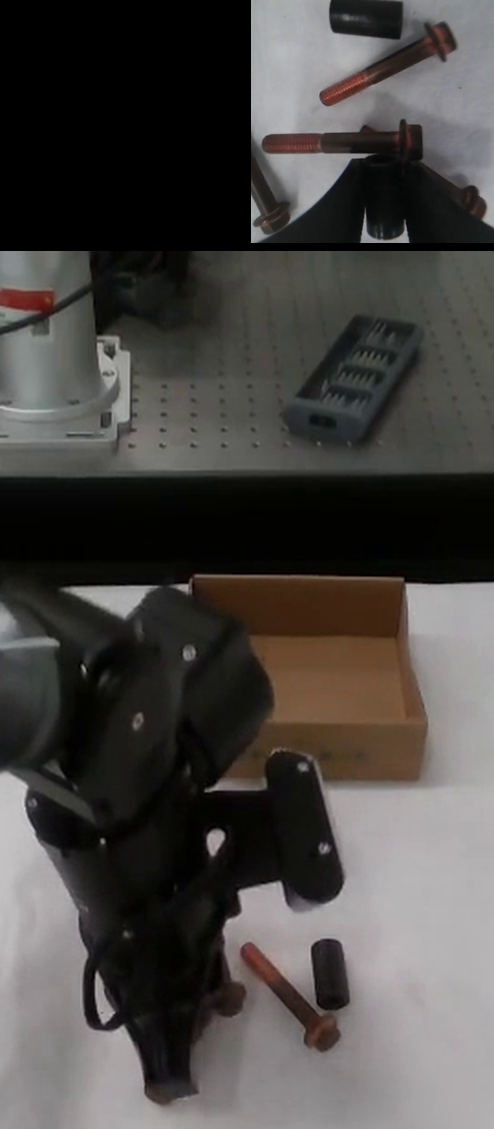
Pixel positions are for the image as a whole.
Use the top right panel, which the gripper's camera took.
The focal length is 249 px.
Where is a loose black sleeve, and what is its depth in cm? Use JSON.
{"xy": [366, 18], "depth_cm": 10.5}
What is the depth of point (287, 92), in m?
0.135
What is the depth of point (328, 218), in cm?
7.0
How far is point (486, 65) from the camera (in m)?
0.125
